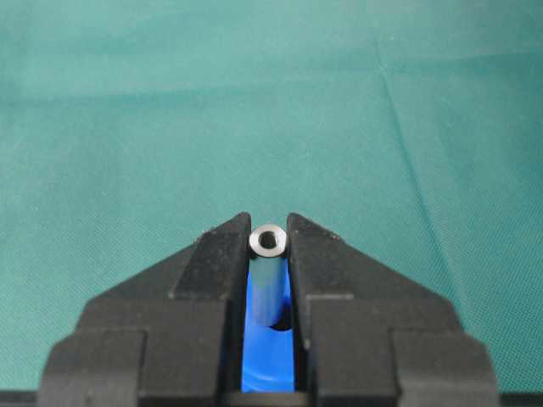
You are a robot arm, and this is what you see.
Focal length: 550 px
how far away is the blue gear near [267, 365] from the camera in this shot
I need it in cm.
Approximately 19.2 cm.
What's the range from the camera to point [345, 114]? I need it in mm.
It's about 313 mm away.
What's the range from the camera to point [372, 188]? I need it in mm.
Point [372, 188] sits about 285 mm away.
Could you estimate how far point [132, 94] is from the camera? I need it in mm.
About 322 mm.
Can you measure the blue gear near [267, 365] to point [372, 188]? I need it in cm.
Roughly 12.7 cm.
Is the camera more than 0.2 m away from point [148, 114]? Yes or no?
Yes.
